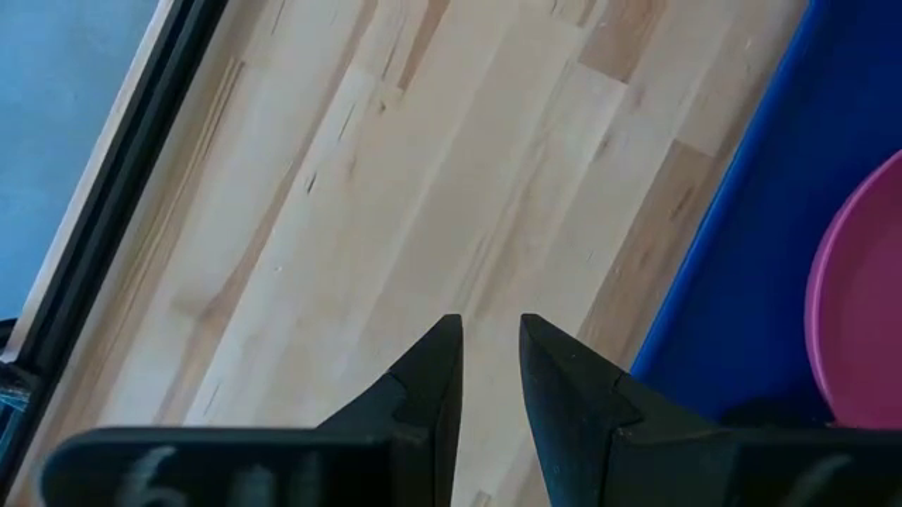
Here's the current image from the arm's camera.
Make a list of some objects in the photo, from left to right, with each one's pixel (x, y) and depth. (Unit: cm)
blue plastic bin: [727, 334]; 30.8 cm
pink plate: [853, 318]; 29.3 cm

